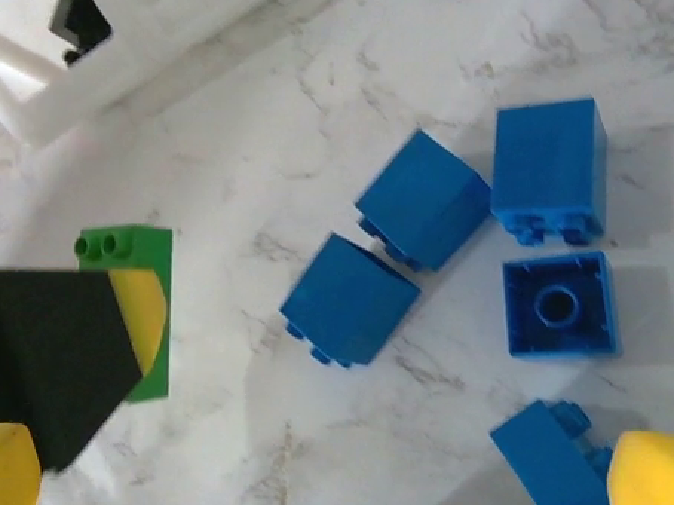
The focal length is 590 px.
**Give me the range from the camera to pixel x=21, y=504. (Unit: centimeters)**
about 8.9 centimetres

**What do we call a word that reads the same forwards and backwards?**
It is called a palindrome.

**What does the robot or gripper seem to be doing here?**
Picking up or sorting toy bricks

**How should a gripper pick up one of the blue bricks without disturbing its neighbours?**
Close gently on two opposite flat sides and lift it straight up.

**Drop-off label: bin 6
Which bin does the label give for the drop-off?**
Bin 6

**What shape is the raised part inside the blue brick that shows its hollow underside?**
It is a round, hollow tube.

